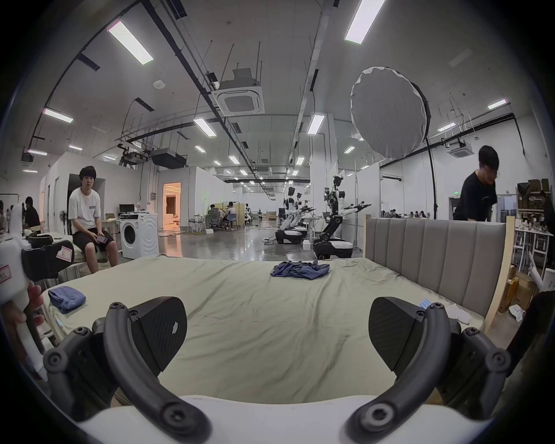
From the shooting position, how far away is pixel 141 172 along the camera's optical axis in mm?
5977

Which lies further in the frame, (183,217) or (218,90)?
(183,217)

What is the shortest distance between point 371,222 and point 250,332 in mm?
1200

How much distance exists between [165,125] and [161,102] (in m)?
1.595

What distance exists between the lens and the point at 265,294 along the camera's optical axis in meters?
0.712

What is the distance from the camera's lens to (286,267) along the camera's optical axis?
1019 mm

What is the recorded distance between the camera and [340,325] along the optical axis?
1.515 ft

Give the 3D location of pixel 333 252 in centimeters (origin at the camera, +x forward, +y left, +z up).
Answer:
(268.6, -95.4, -51.0)

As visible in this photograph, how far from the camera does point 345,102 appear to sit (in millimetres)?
4981

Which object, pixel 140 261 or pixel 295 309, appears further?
pixel 140 261

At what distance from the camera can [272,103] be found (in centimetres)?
549.9

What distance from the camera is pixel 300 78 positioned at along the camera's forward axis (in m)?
3.964

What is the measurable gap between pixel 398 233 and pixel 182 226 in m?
8.059

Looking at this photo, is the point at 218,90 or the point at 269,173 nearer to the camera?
the point at 218,90

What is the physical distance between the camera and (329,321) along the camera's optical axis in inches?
19.49

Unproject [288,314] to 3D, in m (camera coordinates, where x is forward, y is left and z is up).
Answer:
(0.552, -0.039, -0.342)

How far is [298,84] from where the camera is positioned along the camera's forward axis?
4.270 meters

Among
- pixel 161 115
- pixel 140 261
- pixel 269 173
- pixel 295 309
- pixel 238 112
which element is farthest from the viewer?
pixel 269 173

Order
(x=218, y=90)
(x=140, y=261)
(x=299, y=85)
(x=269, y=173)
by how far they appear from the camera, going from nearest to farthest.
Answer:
(x=140, y=261) < (x=218, y=90) < (x=299, y=85) < (x=269, y=173)

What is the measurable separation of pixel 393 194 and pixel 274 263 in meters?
10.644

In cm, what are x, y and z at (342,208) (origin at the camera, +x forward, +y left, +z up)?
(271.9, -113.1, 24.2)

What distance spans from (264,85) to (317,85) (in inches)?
73.25

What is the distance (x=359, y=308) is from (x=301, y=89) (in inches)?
254.68
